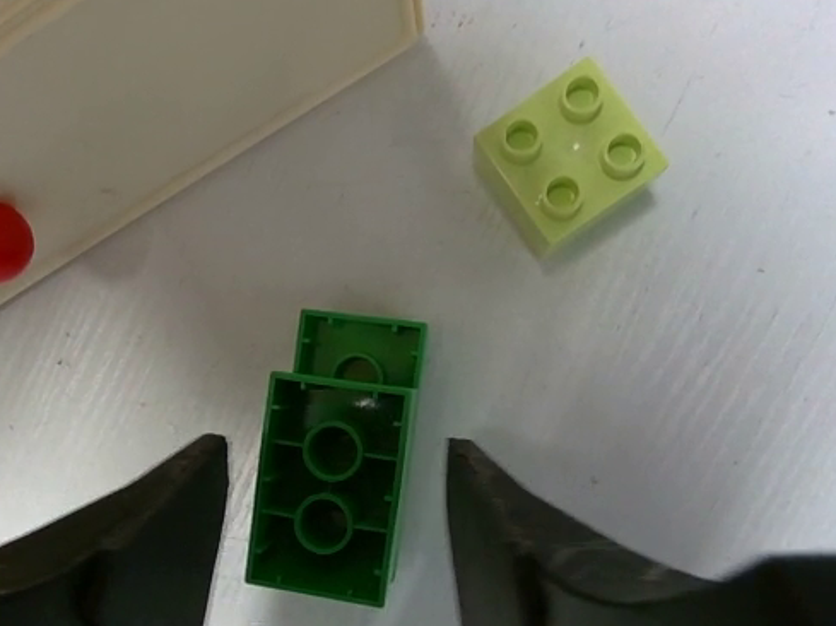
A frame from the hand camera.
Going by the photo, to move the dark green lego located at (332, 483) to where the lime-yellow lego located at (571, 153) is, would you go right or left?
right
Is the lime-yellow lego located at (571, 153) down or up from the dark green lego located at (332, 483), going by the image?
up
